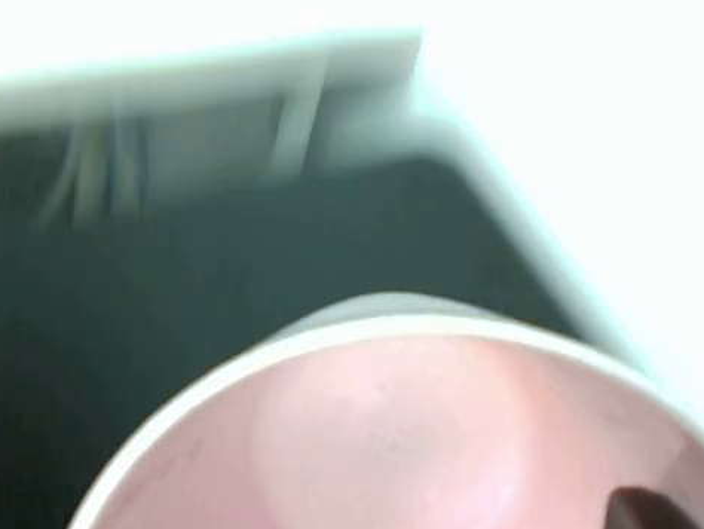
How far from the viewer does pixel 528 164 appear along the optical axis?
650mm

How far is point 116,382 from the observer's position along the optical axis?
20.00 inches

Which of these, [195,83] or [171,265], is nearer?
[171,265]

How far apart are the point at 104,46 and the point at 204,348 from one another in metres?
0.268

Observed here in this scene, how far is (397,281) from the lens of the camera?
61.3cm

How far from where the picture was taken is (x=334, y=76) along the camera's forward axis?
2.447ft

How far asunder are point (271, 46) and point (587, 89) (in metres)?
0.249

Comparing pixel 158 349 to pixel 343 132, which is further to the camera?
pixel 343 132

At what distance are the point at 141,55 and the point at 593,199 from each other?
1.143ft

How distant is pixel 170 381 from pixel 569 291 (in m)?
0.296

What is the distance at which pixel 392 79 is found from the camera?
2.504ft

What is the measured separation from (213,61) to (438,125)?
0.608 ft

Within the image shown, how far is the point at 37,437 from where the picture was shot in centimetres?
47.5

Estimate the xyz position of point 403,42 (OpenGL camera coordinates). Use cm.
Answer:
(4.1, 17.9, -73.8)

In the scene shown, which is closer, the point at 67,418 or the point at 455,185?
the point at 67,418

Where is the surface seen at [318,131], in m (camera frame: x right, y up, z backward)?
(-0.027, 0.105, -0.714)

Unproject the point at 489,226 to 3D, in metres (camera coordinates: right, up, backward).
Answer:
(0.101, 0.028, -0.670)

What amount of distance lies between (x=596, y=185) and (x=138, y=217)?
30.1 cm

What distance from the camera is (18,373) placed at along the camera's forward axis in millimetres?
496

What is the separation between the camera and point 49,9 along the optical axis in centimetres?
63.0

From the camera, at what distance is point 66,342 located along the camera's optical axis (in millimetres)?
516
